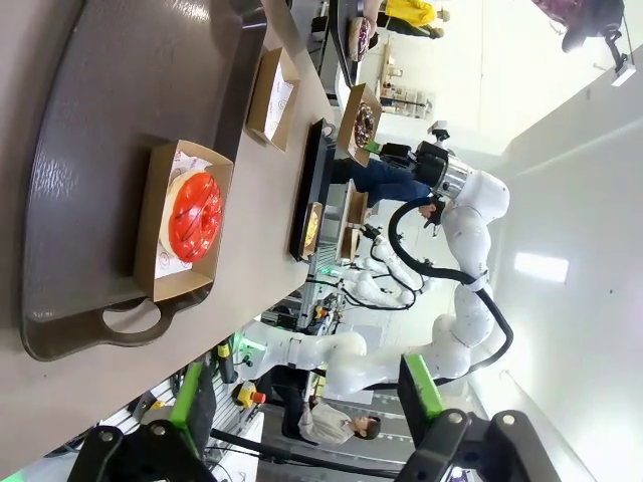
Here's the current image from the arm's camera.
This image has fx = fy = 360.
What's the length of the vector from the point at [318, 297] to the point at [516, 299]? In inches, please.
roughly 81.6 in
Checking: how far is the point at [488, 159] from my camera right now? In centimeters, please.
roughly 423.8 cm
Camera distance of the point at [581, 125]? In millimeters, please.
roughly 2384 mm
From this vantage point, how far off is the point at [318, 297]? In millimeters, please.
roughly 2696 mm
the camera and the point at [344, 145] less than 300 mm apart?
no
